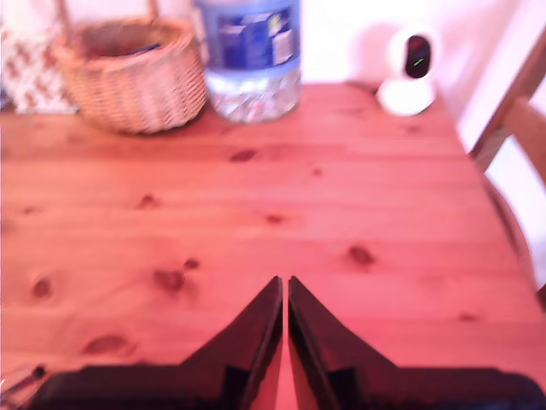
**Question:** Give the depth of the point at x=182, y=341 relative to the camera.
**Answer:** 0.345 m

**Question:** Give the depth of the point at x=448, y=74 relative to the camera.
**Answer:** 0.656 m

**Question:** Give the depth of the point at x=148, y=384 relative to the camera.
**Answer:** 0.054 m

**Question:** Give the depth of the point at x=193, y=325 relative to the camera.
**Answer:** 0.355 m

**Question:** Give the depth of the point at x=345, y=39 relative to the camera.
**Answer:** 0.633 m

